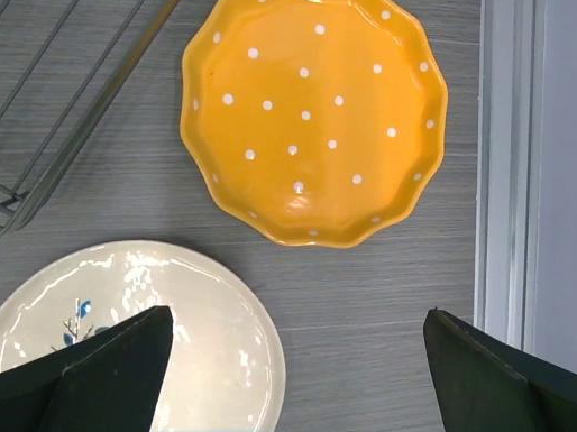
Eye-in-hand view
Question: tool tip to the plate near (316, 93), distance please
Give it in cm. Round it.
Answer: 22 cm.

